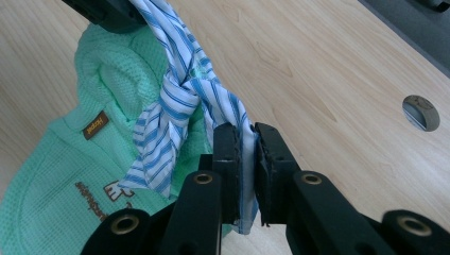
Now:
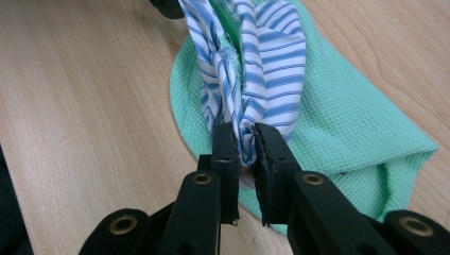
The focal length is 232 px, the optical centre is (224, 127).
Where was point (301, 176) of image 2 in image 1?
on the gripper
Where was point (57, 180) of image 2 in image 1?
out of view
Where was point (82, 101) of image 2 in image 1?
out of view
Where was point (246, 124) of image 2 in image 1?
moved
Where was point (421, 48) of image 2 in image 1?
hidden
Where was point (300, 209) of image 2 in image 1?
on the gripper
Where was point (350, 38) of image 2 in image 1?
hidden
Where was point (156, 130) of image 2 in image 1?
out of view
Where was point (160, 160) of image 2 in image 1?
out of view
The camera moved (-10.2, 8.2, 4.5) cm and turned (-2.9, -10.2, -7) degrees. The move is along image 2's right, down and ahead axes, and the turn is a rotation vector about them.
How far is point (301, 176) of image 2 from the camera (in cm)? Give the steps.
In image 1: it moves with the camera, so can't triangulate
Depth ≈ 7.0 cm
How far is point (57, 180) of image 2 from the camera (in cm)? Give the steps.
In image 1: out of view, so can't triangulate
Depth ≈ 14.1 cm
